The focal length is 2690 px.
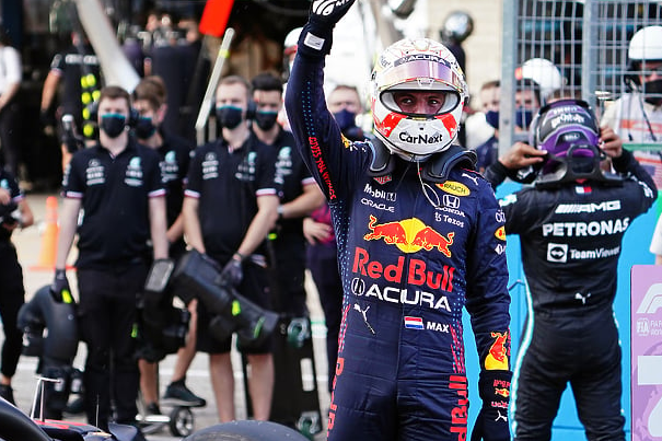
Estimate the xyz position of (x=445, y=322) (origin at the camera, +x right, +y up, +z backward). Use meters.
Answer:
(0.36, -0.32, -8.47)

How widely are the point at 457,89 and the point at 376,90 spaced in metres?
0.26

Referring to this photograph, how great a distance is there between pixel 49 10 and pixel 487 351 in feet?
122

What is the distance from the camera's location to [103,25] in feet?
102

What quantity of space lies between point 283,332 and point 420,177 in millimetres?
7948

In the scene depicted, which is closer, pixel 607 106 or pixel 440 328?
pixel 440 328

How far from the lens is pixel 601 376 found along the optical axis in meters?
11.8

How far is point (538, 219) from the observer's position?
11.7 metres

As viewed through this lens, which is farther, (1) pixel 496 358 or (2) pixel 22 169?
(2) pixel 22 169

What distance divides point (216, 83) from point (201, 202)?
16.7 meters

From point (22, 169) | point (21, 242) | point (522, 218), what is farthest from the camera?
point (22, 169)

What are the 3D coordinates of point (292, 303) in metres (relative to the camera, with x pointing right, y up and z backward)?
(-0.23, -0.51, -16.45)

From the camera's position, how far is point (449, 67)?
28.8ft

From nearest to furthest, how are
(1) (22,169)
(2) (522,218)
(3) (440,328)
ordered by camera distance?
(3) (440,328) → (2) (522,218) → (1) (22,169)

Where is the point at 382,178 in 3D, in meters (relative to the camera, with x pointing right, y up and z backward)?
(0.17, 0.13, -8.66)

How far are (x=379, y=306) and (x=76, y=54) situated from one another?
25753mm

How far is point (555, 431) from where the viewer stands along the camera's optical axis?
13538 mm

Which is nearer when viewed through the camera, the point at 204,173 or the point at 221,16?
the point at 204,173

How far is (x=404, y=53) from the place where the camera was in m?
8.76

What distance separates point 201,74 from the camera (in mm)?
33826

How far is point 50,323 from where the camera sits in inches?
617

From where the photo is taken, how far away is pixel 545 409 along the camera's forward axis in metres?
11.8

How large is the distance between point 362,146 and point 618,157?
3722 mm
